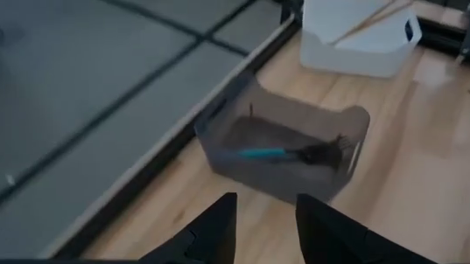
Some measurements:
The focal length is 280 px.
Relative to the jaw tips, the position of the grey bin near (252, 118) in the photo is higher.
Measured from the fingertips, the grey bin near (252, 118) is 0.361 m away.
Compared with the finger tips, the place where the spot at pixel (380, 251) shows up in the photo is lower.
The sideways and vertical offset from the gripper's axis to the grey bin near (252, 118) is 0.001 m to the right and 0.038 m down.
